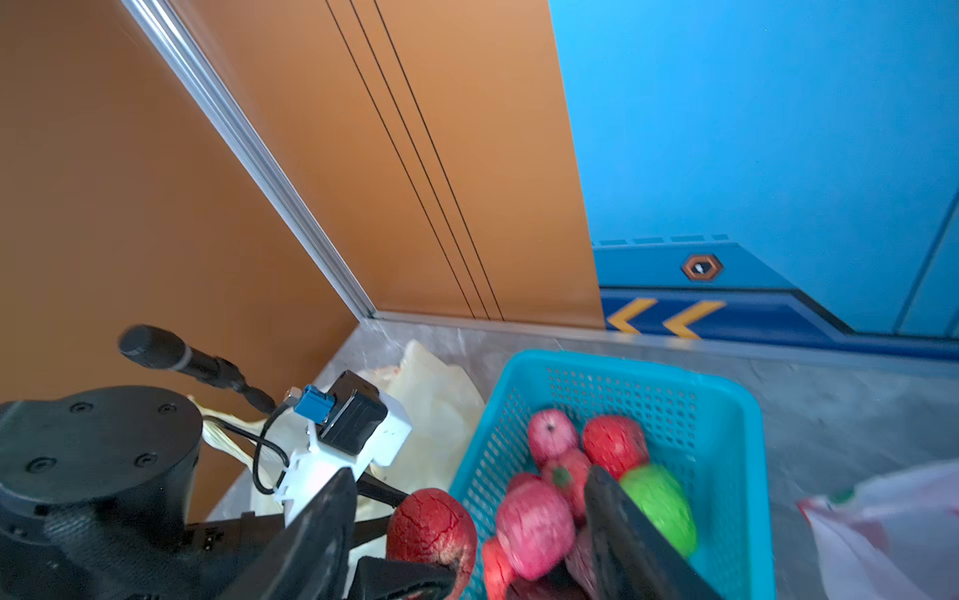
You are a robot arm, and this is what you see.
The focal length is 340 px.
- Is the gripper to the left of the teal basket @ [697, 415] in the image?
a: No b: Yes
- b: Yes
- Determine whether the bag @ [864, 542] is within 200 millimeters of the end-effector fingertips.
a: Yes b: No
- b: No
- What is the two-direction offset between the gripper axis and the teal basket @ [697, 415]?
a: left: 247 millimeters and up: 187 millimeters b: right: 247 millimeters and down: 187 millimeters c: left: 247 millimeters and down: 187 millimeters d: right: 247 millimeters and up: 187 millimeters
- b: right: 247 millimeters and down: 187 millimeters
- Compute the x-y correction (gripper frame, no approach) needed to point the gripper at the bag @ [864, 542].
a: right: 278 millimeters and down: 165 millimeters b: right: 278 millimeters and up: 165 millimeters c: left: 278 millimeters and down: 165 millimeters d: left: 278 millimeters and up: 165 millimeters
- a: right: 278 millimeters and down: 165 millimeters
